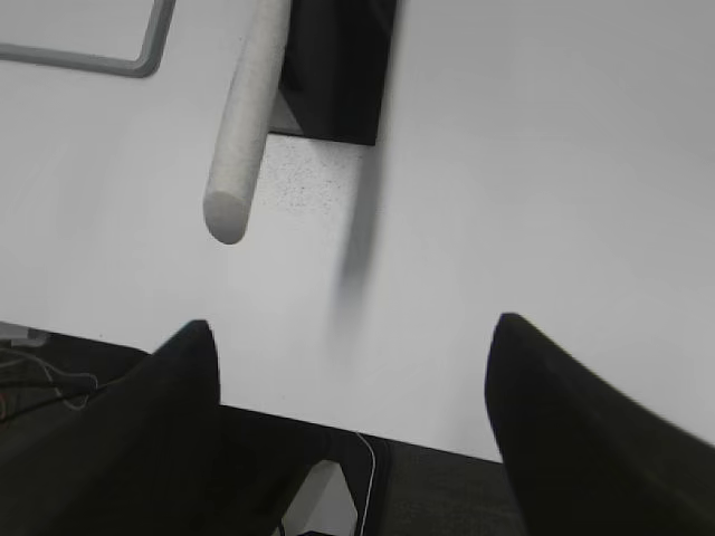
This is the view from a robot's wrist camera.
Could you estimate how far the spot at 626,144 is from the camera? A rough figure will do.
14 in

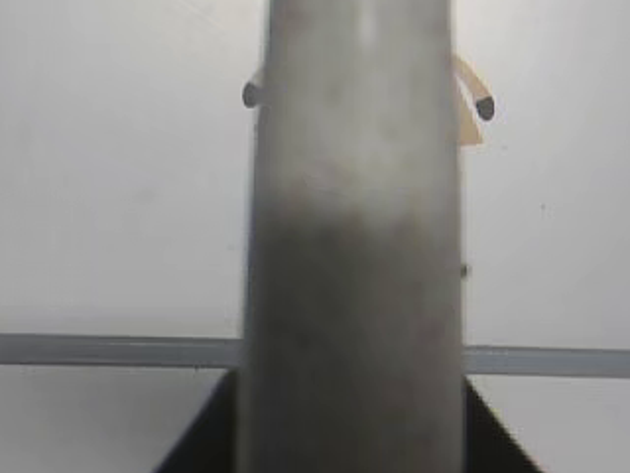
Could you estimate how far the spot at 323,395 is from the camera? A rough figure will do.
3 in

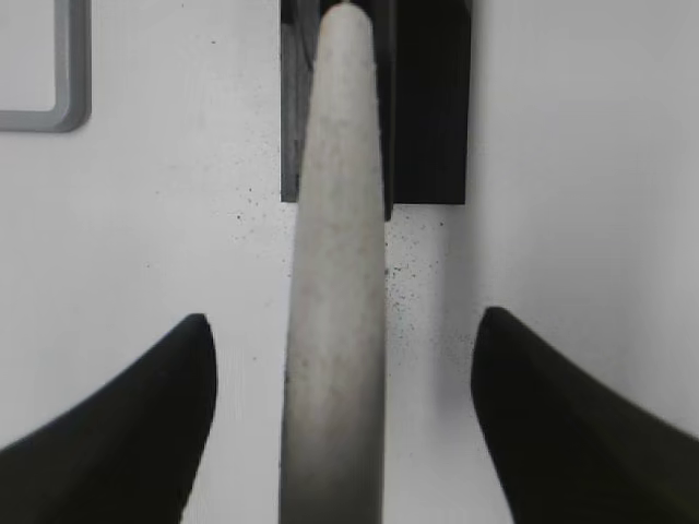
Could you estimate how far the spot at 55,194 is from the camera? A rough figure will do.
10 in

